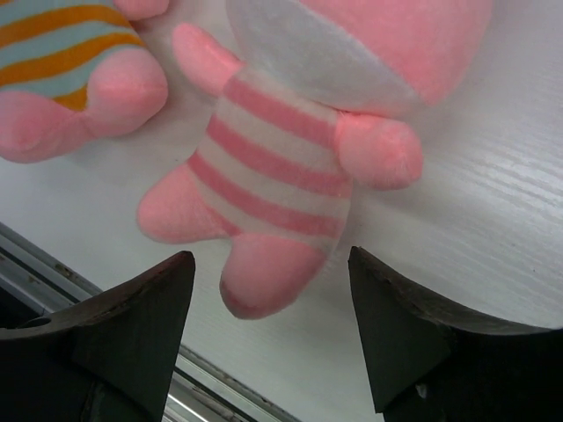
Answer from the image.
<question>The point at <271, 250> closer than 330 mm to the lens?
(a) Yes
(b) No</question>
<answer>a</answer>
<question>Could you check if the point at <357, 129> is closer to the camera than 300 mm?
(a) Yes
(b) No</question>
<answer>a</answer>
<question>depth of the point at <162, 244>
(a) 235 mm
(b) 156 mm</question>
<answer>a</answer>
